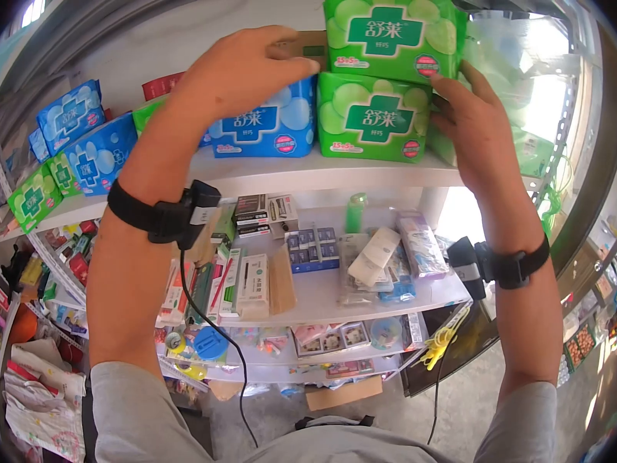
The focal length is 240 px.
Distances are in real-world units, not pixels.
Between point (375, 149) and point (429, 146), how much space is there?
106 mm

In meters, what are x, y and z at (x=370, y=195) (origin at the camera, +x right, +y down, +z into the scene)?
(0.221, -0.129, 0.826)

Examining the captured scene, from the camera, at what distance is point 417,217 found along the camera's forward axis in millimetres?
669

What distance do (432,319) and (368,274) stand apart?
912 millimetres

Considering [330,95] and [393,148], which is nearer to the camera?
[330,95]

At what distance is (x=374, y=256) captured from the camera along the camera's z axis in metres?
0.565

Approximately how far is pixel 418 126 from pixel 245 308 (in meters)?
0.509

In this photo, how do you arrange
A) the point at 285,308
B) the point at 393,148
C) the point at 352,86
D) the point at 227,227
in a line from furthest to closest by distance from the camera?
the point at 227,227
the point at 285,308
the point at 393,148
the point at 352,86

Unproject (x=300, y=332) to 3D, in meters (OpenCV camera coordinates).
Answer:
(-0.027, 0.366, 0.813)

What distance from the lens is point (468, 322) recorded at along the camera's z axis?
2.207 ft

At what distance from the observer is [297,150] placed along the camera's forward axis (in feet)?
0.928

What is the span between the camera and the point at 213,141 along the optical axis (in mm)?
295

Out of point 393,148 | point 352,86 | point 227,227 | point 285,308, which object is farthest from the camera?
point 227,227

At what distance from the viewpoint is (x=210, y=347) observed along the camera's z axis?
2.662 feet

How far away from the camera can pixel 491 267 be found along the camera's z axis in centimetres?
18.5

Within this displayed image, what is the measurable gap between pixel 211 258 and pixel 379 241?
47.3 cm

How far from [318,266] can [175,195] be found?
1.544 ft

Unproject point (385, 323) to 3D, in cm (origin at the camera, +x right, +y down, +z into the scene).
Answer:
(28.2, 33.2, 78.9)

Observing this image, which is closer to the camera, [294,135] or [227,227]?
[294,135]

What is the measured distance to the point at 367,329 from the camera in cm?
83.4

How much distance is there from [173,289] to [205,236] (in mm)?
205

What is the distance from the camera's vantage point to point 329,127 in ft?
0.844
